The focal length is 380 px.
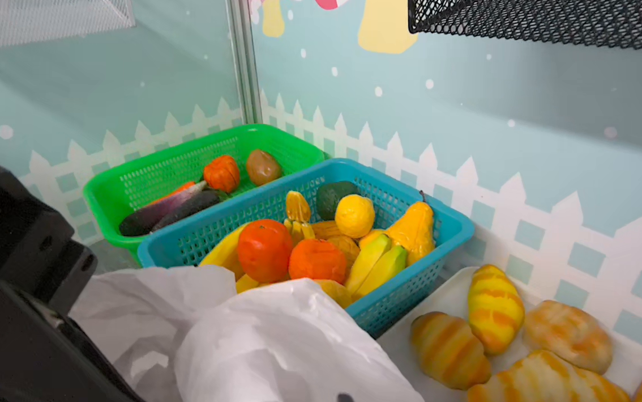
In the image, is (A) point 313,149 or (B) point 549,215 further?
(A) point 313,149

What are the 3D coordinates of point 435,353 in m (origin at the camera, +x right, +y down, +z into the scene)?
(0.117, 0.149, 0.404)

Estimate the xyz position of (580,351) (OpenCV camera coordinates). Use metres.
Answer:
(0.258, 0.142, 0.399)

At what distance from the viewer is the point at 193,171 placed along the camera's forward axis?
0.75m

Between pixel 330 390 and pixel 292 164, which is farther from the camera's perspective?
pixel 292 164

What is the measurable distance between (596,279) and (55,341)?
50.9 centimetres

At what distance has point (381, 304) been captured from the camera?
1.332ft

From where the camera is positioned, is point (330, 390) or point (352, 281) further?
point (352, 281)

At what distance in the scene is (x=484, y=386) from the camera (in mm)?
382

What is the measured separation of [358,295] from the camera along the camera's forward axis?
0.45 meters

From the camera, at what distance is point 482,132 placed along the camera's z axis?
1.592 ft

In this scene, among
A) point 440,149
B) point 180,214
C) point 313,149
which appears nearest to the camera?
point 440,149

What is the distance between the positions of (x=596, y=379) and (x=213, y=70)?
2.463 ft

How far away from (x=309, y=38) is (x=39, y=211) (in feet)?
1.96

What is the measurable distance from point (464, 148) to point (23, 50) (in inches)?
26.25

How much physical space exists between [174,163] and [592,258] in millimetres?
666

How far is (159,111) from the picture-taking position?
28.75 inches

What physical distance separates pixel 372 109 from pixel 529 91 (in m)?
0.23

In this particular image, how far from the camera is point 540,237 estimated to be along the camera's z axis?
472mm

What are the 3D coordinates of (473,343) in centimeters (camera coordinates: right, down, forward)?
(15.7, 13.9, 40.6)

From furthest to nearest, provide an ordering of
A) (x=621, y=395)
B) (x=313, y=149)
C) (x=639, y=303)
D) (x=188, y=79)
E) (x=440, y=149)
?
1. (x=188, y=79)
2. (x=313, y=149)
3. (x=440, y=149)
4. (x=639, y=303)
5. (x=621, y=395)

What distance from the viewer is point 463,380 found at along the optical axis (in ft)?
1.30

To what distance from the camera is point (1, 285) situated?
9.7 centimetres
